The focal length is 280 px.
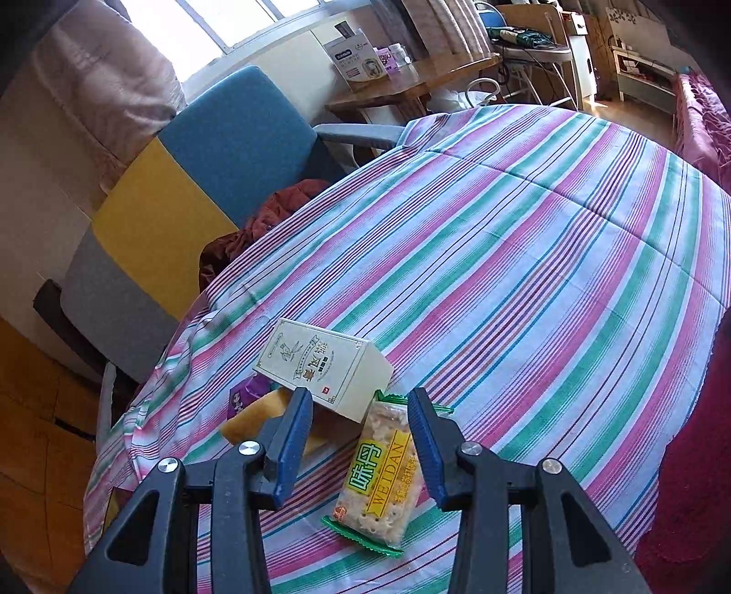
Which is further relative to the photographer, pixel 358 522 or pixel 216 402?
pixel 216 402

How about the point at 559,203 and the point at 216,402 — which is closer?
the point at 559,203

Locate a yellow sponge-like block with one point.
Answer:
(256,421)

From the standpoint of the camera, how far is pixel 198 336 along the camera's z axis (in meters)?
0.340

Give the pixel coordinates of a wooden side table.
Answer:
(411, 78)

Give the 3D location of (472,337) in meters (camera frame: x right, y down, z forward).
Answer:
(0.085, 0.014, 0.199)

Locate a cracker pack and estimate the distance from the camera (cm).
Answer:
(384, 475), 15.7 cm

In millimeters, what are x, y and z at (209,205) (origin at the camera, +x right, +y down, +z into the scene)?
(-448, -341, 704)

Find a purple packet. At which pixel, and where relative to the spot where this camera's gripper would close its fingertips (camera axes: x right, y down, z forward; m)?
[245, 395], offset (-0.105, 0.033, 0.106)

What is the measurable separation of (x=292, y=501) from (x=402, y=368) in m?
0.145

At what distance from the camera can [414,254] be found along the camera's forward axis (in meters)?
0.270

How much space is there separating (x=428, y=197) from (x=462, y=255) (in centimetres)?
10.9

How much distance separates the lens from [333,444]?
207 millimetres

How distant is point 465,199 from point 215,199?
72.8 centimetres

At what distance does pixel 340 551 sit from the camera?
15.2 centimetres

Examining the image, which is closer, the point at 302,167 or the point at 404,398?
the point at 404,398

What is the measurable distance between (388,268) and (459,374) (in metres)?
0.133

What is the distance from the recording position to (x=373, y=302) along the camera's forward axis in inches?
10.41

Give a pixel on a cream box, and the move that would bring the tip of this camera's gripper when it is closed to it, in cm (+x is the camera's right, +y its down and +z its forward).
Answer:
[325,366], offset (-2.4, -0.5, 5.9)

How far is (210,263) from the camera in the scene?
554 mm

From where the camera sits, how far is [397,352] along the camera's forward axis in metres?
0.225

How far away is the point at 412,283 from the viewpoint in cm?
25.4
